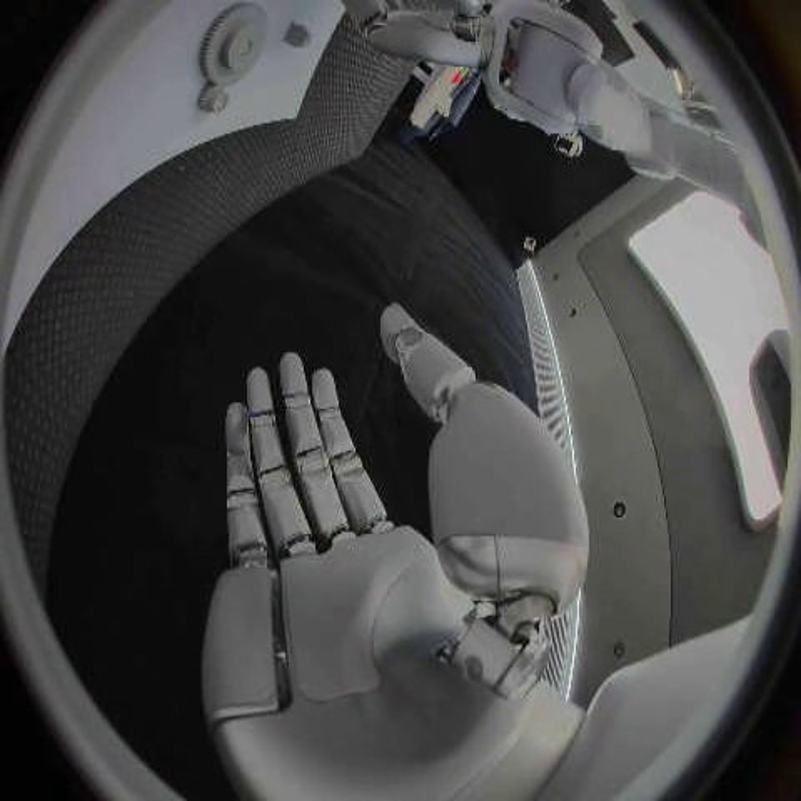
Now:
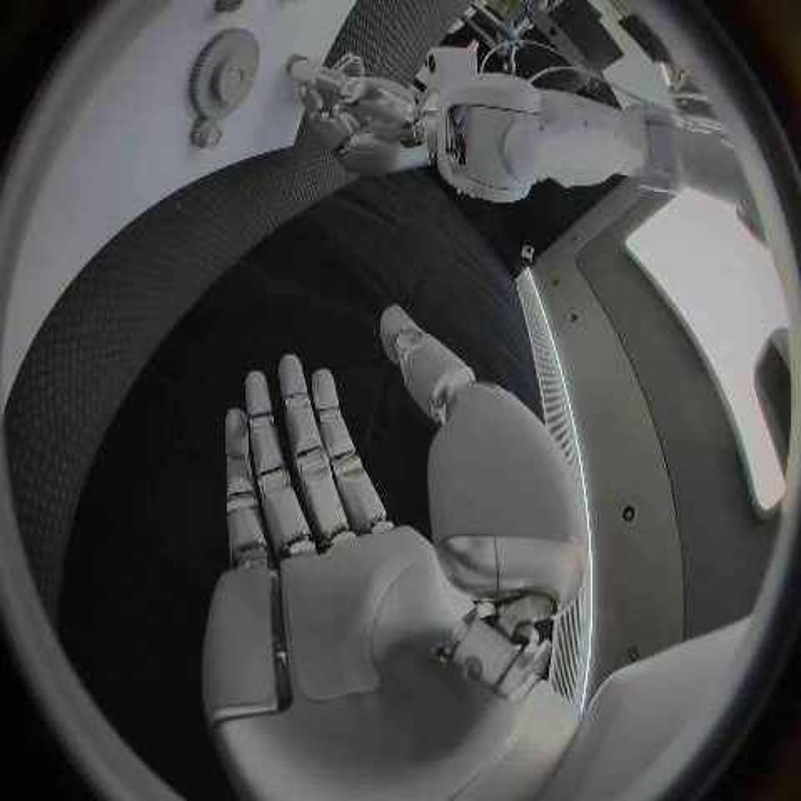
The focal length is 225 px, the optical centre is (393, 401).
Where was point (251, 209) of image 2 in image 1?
[251, 177]
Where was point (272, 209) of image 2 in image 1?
[273, 179]
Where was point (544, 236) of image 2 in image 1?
[547, 229]
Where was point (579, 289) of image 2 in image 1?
[580, 285]
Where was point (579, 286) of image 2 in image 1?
[580, 282]
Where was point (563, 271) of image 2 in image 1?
[564, 265]
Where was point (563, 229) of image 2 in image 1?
[566, 224]
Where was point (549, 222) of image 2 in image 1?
[553, 217]
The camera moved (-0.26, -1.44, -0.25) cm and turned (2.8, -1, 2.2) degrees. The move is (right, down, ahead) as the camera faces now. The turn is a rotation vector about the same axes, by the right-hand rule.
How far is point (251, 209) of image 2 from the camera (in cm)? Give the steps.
Same point in image 1: (251, 177)
Lens distortion: too large to triangulate
Depth ≈ 21.2 cm
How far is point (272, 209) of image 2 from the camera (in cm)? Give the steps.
Same point in image 1: (273, 179)
Lens distortion: too large to triangulate
Depth ≈ 25.8 cm
